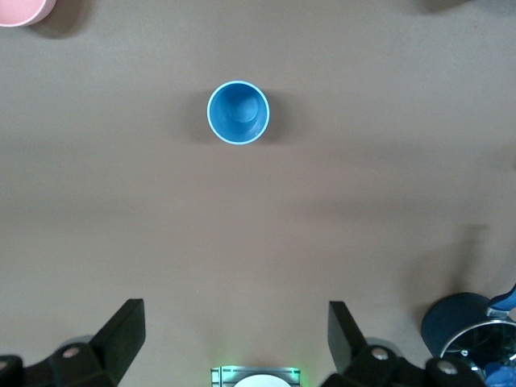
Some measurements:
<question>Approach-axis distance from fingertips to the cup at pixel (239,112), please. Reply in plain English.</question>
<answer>346 mm along the approach axis.</answer>
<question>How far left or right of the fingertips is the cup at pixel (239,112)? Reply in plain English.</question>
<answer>It comes to 19 mm to the left.</answer>
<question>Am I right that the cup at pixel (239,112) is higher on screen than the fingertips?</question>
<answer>Yes.</answer>
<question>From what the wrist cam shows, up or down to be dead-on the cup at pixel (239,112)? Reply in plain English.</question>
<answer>Up, as the camera sees it.</answer>
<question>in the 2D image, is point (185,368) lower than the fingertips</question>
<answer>Yes.</answer>
